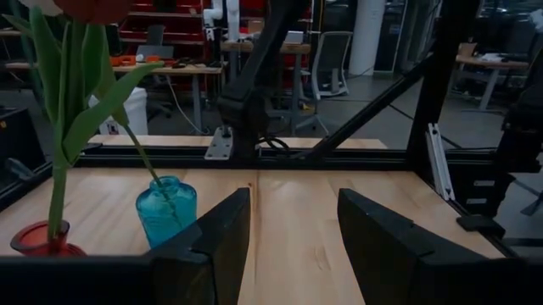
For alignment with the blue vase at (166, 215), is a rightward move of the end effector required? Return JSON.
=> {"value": false}
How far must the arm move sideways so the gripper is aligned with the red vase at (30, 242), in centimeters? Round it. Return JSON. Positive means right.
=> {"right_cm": -20}
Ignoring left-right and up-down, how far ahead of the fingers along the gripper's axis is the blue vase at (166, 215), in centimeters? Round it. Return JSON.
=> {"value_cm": 17}
